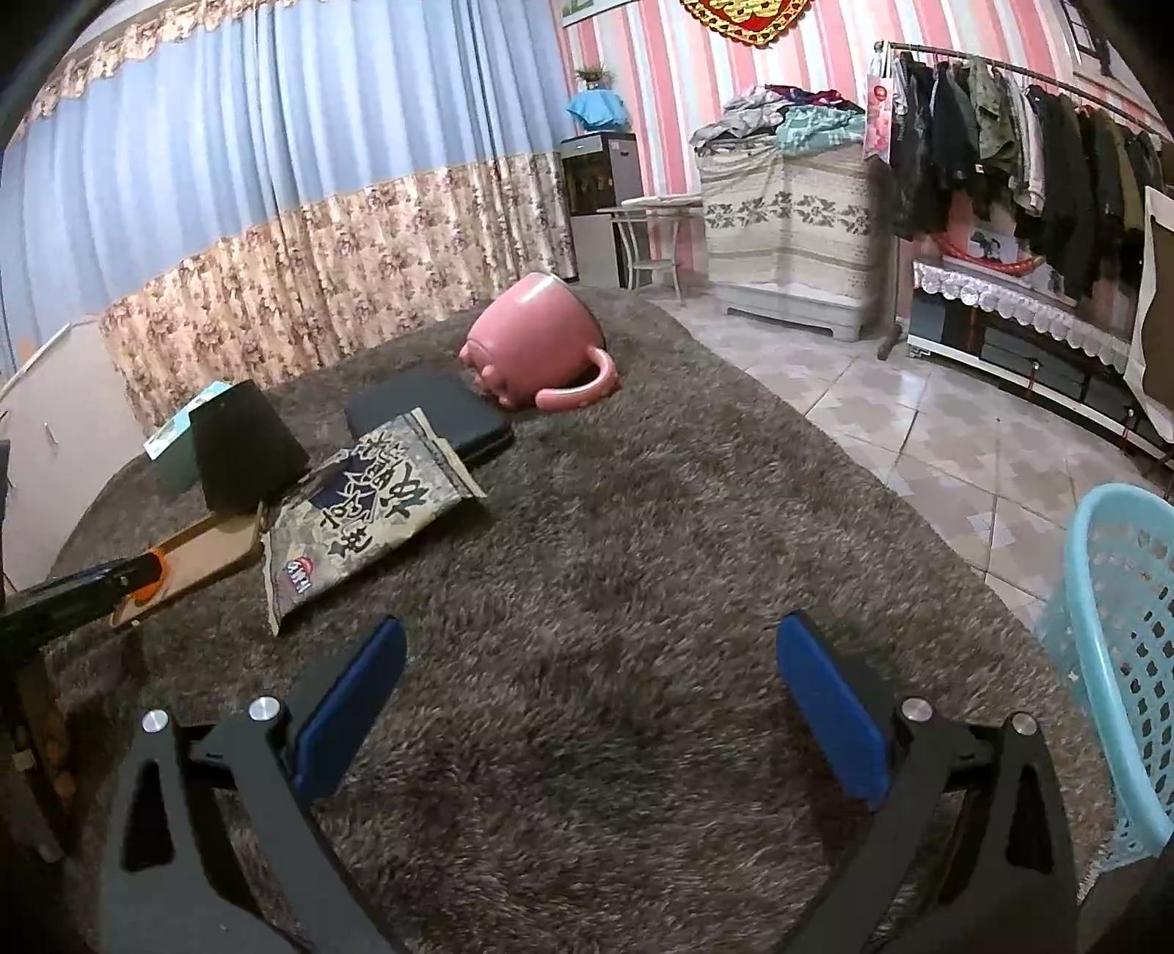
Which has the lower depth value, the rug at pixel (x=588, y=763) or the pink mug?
Closer: the rug
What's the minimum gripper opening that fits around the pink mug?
3.0 inches
